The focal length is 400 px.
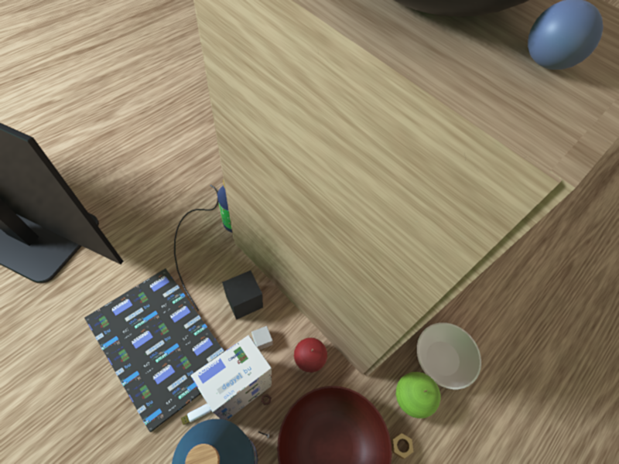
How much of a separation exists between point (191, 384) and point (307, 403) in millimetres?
203

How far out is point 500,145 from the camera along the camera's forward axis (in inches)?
9.60

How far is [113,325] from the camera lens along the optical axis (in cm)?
72.5

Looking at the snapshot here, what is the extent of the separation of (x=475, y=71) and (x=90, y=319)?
2.421 feet

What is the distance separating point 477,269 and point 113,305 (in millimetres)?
663

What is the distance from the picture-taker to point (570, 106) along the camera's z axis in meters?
0.27

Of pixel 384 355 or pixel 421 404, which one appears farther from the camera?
pixel 421 404

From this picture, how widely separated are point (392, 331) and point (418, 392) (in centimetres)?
20.6

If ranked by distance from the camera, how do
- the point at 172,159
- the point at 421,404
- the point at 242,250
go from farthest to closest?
the point at 172,159, the point at 242,250, the point at 421,404

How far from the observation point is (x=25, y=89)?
3.332 feet

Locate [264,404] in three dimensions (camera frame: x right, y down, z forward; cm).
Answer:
(-7.8, 29.6, 68.2)

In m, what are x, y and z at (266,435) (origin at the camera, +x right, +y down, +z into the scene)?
(-0.072, 0.340, 0.661)

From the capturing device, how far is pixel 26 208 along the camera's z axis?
0.67 m

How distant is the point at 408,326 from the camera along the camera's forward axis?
1.569 ft

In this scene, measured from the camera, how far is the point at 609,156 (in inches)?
42.11

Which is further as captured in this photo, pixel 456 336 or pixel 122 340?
pixel 456 336

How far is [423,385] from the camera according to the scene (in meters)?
0.66
